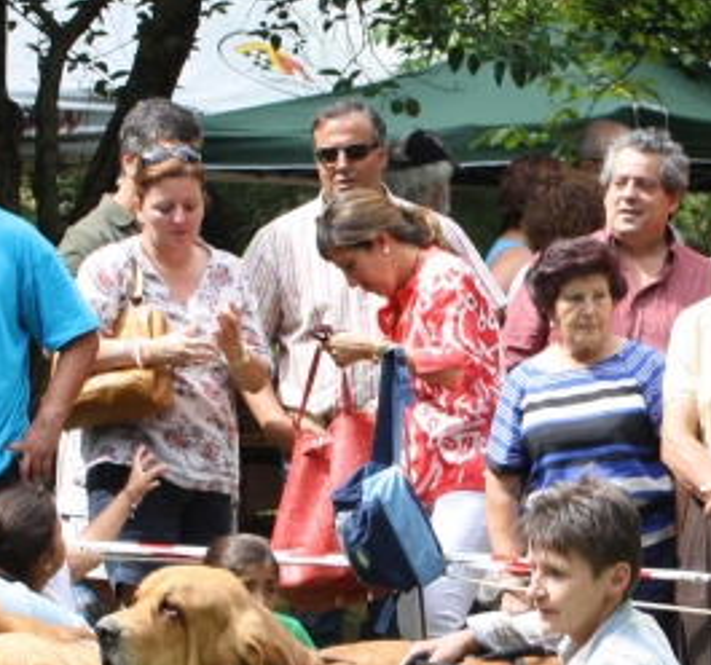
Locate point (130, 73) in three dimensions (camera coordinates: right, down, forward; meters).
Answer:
(-1.08, -1.24, 12.62)

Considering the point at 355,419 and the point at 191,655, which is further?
the point at 355,419

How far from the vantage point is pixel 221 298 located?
347 inches

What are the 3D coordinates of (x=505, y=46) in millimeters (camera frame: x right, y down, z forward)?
(599, -1137, 10468)

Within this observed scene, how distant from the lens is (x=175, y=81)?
41.6 ft

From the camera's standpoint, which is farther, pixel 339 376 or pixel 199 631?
pixel 339 376

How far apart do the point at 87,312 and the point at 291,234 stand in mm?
997

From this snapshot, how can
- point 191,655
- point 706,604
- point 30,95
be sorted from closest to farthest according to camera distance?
point 191,655
point 706,604
point 30,95

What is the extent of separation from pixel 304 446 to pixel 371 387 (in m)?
0.31

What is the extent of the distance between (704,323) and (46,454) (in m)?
2.06

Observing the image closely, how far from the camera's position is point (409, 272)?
322 inches

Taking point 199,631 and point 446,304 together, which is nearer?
point 199,631

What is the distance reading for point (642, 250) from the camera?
28.1 ft

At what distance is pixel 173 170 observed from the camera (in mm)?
8625

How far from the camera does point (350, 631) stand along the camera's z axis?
44.7 ft

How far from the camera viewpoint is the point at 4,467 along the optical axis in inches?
321

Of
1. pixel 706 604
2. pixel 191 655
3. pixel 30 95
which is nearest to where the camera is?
pixel 191 655

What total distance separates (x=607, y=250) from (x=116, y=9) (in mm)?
6507

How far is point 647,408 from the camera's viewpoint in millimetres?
7829

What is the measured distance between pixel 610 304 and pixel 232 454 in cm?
163

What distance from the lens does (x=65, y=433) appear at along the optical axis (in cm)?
881

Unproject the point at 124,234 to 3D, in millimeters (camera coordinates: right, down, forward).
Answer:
(-855, -362, 9714)

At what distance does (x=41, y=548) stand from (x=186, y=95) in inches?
366
